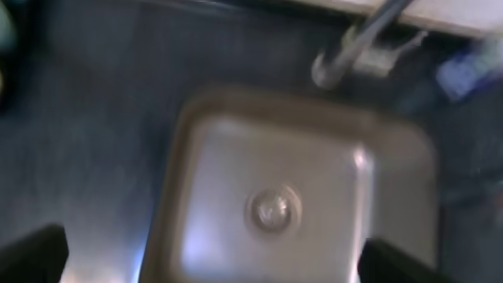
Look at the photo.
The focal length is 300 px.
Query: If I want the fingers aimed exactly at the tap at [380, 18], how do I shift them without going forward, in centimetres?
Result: right 17.8 centimeters / up 3.9 centimeters
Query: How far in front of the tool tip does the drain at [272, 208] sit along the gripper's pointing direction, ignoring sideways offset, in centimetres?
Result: 27.6 centimeters
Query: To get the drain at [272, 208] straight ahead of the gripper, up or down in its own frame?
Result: down
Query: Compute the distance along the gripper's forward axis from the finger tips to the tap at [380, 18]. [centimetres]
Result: 28.7 centimeters
